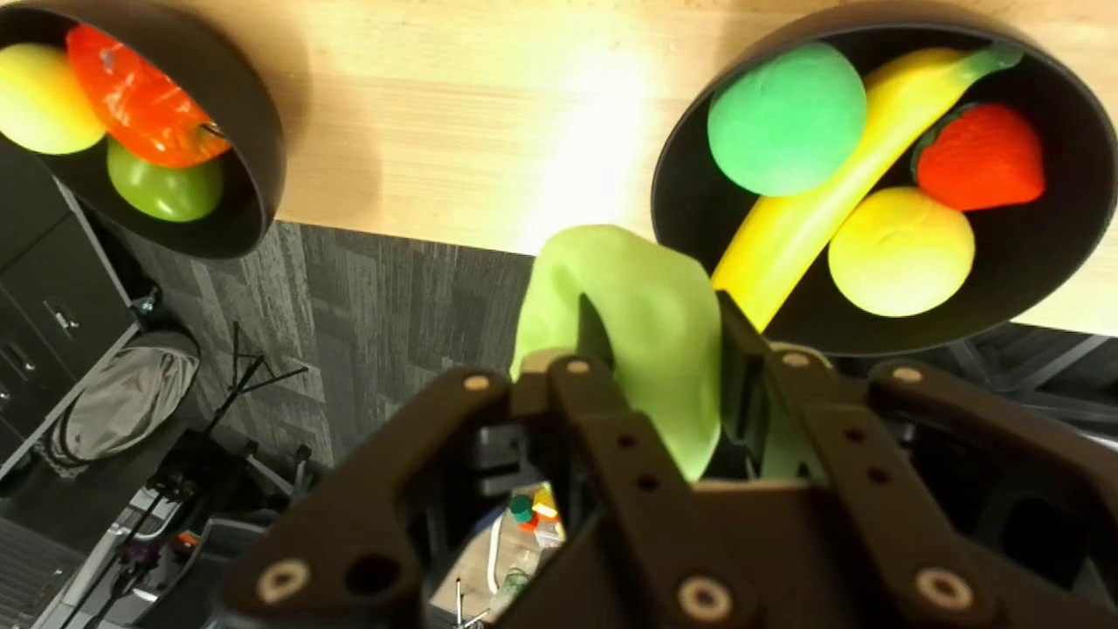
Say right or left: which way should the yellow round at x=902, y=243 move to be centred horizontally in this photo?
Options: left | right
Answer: left
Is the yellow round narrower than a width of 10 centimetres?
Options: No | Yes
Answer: Yes
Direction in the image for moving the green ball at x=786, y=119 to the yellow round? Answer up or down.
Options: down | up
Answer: down
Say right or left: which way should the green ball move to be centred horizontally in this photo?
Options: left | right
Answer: left
